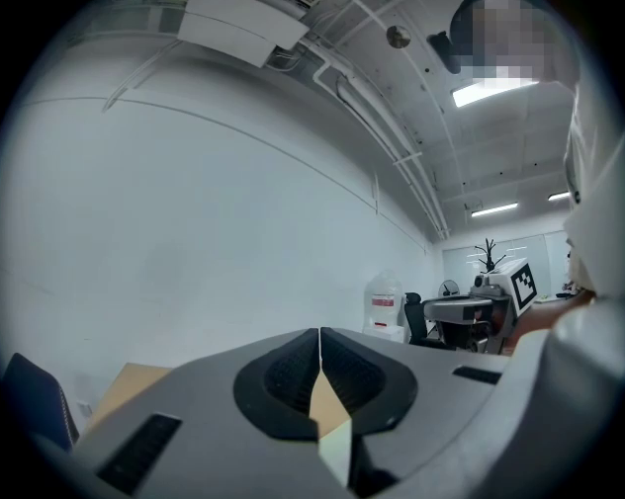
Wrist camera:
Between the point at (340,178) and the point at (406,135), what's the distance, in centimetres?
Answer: ~105.2 centimetres
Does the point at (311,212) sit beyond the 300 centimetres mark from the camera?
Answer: No.
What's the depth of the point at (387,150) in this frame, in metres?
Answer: Around 1.477 metres.
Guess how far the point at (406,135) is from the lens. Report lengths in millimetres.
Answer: 1330 millimetres from the camera.
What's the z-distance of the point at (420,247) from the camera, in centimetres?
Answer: Close to 291.6 centimetres.
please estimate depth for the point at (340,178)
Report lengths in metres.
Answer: Close to 1.387 metres.
